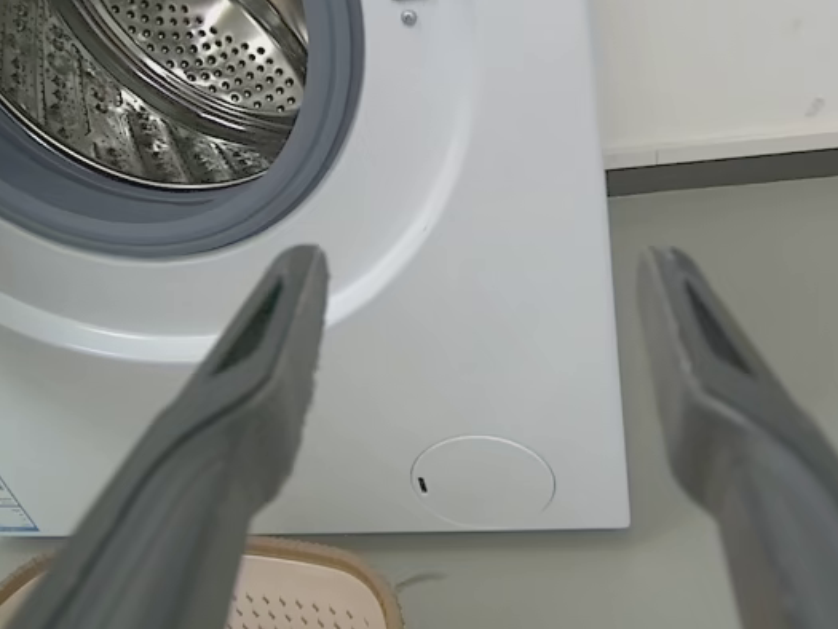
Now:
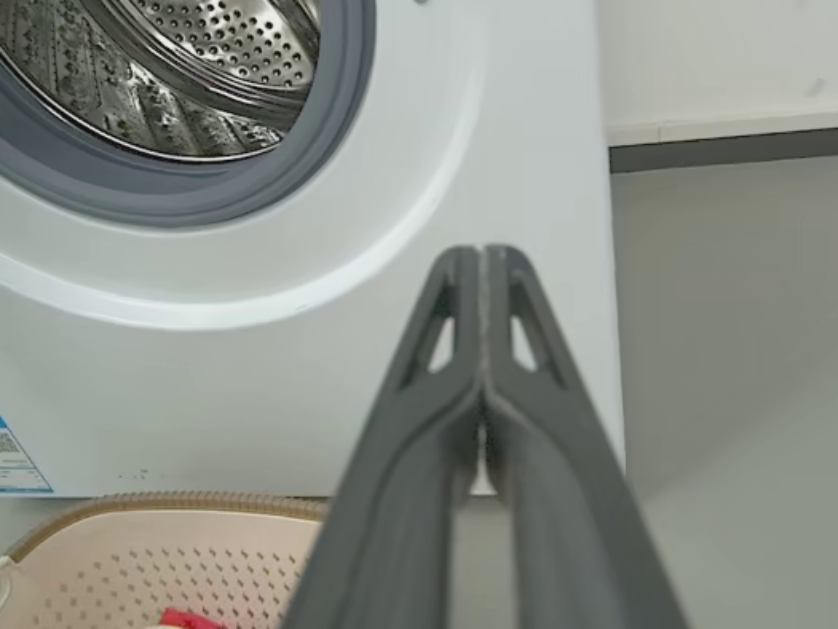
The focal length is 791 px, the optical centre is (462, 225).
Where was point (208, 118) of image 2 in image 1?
[199, 145]
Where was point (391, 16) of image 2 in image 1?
[380, 38]
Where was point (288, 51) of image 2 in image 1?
[280, 77]
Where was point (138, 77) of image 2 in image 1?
[128, 104]
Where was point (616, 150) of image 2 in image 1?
[613, 173]
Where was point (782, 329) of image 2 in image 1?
[786, 354]
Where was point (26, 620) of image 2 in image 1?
out of view
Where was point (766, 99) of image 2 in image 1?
[765, 120]
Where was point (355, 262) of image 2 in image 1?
[346, 291]
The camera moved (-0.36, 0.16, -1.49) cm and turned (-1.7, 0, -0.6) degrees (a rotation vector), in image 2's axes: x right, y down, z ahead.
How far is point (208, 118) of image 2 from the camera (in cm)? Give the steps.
Same point in image 1: (199, 145)
Lens distortion: small
Corrected for the turn = (199, 145) rotated by (1.7, 0, 0.6) degrees = (199, 118)
Shift in x = 199 - 208 = -9 px, too small to triangulate
Depth by eye: about 83.4 cm
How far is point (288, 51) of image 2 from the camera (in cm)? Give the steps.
Same point in image 1: (280, 77)
Lens distortion: small
Corrected for the turn = (280, 77) rotated by (1.7, 0, 0.6) degrees = (281, 51)
Shift in x = 281 - 288 = -7 px, too small to triangulate
Depth by eye: about 88.7 cm
